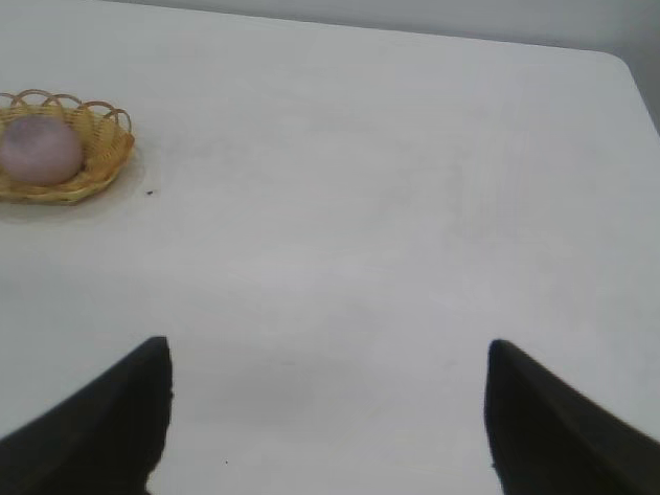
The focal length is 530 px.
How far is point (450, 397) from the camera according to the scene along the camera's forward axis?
1.123 feet

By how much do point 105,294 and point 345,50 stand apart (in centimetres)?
38.1

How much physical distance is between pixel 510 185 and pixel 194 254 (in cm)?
27.7

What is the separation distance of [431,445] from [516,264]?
0.532 feet

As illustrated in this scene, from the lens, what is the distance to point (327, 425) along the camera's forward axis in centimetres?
32.9

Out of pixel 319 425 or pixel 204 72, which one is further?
pixel 204 72

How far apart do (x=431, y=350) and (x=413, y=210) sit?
0.131 m

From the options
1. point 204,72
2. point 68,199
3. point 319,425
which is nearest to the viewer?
point 319,425

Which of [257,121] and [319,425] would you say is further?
[257,121]

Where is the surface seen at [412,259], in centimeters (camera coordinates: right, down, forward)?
(6.4, 0.9, 41.5)

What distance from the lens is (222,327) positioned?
37.1 centimetres

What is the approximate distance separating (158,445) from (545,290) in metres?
0.352

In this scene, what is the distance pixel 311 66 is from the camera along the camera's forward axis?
0.582m

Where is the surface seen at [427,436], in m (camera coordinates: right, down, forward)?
(0.058, 0.114, 0.326)

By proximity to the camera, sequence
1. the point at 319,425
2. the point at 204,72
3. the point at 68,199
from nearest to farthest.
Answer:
1. the point at 319,425
2. the point at 68,199
3. the point at 204,72

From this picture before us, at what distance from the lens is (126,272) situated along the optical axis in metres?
0.400

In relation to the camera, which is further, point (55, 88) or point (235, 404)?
point (55, 88)

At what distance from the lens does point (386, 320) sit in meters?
0.377

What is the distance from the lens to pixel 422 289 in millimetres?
396

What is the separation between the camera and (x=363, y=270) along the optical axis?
1.331 feet

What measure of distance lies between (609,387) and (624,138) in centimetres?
28.2

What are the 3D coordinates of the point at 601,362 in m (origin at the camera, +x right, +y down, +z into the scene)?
(0.181, 0.077, 0.361)

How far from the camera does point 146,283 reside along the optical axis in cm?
39.4
